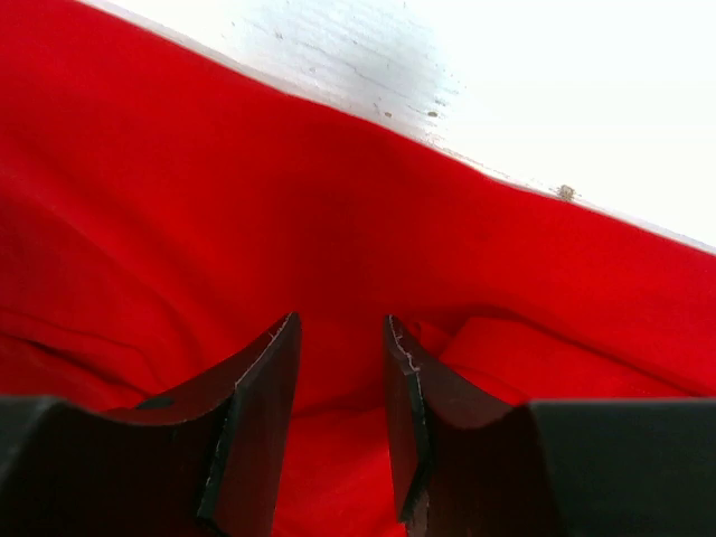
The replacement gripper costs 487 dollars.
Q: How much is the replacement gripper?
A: 487 dollars
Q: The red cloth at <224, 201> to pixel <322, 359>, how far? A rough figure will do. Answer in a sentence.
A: The distance from the red cloth at <224, 201> to pixel <322, 359> is 7 centimeters.
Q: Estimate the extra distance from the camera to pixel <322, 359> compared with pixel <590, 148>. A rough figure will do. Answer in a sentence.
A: Pixel <322, 359> sits deeper in the scene than pixel <590, 148>, by 3 centimeters.
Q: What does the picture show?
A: A dark two-fingered gripper is held open over a wrinkled red cloth on a scuffed white surface.
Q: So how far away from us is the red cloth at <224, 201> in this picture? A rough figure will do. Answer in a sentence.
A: The camera sees the red cloth at <224, 201> at a depth of 16 centimeters.
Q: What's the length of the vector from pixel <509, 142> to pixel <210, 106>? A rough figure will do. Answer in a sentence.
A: The segment joining pixel <509, 142> and pixel <210, 106> has a length of 10 centimeters.
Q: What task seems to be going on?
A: Handling or folding cloth
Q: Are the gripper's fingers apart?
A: Yes, there is a gap between the two fingers.
